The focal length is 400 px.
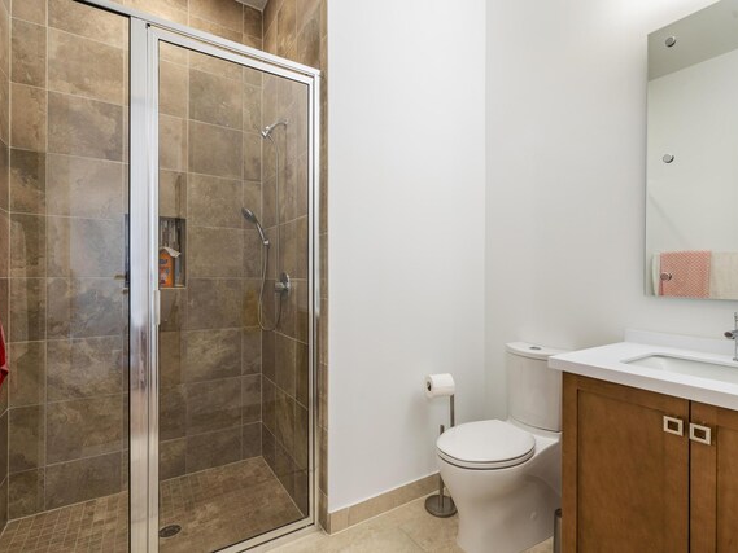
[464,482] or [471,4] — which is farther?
[471,4]

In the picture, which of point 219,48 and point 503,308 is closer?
point 219,48

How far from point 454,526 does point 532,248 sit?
1.35 meters

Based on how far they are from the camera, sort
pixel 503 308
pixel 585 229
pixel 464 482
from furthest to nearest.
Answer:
pixel 503 308 → pixel 585 229 → pixel 464 482

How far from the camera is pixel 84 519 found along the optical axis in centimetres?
164

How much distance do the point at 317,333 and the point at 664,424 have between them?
1.26 m

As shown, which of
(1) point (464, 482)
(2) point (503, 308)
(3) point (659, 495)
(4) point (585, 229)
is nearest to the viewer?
(3) point (659, 495)

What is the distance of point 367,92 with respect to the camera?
183 cm

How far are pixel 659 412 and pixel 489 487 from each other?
665 millimetres

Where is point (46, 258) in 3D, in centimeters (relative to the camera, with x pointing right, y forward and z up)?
(-134, 169, 8)

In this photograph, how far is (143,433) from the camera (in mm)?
1457

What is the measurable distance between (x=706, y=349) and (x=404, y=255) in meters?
1.22

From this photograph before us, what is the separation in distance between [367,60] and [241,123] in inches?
25.8

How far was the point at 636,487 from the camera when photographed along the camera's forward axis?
42.8 inches

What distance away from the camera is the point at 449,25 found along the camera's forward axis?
2099mm

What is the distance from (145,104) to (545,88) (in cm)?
176

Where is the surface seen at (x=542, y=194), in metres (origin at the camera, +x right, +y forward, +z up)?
(0.86, 1.94, 0.40)

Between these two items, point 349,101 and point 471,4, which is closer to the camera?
point 349,101

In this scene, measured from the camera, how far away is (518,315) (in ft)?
6.72

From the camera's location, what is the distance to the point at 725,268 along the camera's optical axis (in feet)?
4.38

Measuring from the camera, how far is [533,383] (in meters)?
1.76

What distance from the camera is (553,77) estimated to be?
74.8 inches

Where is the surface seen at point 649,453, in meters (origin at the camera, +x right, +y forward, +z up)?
(0.76, 1.06, -0.48)
